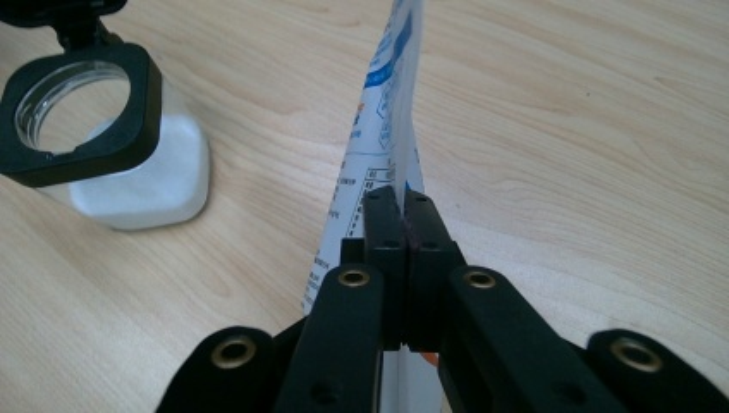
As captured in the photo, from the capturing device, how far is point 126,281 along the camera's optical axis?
226mm

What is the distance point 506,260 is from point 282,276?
5.18 inches

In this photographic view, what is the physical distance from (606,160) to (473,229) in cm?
10.2

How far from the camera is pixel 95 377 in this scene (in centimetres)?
20.3

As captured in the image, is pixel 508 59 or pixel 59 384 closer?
pixel 59 384

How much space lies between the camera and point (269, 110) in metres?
0.28

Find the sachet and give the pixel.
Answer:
[391, 136]

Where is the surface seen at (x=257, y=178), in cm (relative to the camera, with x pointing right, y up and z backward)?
(-7.2, 1.9, -25.2)

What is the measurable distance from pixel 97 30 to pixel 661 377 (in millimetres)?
264

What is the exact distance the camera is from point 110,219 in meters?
0.22

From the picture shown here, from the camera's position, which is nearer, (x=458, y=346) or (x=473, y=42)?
(x=458, y=346)

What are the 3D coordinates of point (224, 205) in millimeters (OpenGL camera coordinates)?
(-91, 0, -244)

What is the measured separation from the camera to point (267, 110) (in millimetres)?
276

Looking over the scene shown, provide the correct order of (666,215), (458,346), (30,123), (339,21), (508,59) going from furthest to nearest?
(339,21)
(508,59)
(666,215)
(30,123)
(458,346)

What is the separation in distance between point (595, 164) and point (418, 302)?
0.22m

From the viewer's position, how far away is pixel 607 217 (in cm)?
22.6

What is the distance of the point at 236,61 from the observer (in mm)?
300

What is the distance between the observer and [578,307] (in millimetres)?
205
